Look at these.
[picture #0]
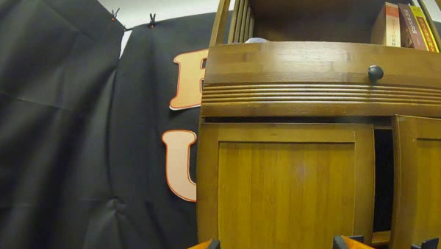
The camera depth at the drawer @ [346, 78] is 33.9 cm.
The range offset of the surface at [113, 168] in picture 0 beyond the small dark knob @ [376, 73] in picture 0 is 67.7 cm.
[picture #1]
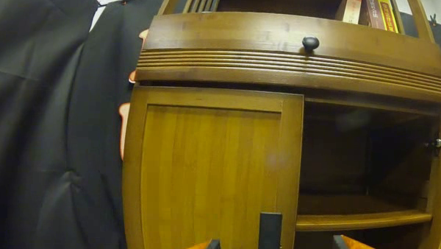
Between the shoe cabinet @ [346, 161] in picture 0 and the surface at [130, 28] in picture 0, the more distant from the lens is the surface at [130, 28] in picture 0.
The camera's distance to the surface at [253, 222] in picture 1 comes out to 32.9 cm.
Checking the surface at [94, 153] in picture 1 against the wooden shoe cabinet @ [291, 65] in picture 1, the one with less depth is the wooden shoe cabinet @ [291, 65] in picture 1.
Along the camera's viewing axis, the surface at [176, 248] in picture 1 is 34.1 cm out.
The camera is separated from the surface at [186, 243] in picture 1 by 34.0 cm.
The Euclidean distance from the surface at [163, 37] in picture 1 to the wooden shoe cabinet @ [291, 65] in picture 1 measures 23.7 cm.
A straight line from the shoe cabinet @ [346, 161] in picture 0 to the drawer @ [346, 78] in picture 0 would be 15.3 cm long.
